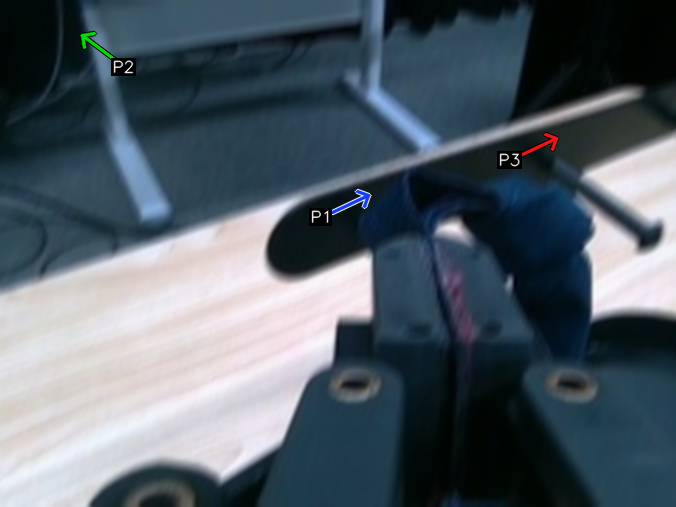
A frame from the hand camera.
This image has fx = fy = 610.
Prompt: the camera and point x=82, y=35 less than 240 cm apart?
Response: yes

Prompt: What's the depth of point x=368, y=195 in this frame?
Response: 13.8 cm

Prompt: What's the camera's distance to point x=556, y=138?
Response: 17.9 cm

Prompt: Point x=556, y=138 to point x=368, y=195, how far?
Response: 7.4 cm

